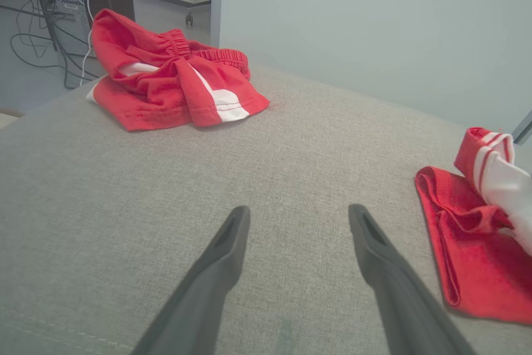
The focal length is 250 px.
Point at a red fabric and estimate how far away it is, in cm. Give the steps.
Location: (490, 273)
Endpoints: (449, 172), (508, 321)
Size in pixels = √((508 - 449)² + (321 - 172)²) = 160 px
True size ≈ 13.3 cm
Distance from the camera = focal length · true size / size in pixels = 250 · 13.3 / 160 = 20.8 cm
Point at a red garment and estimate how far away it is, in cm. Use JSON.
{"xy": [174, 84], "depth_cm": 24.3}
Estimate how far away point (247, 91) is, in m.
0.30
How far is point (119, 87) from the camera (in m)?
0.25
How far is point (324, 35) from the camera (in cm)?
67.4
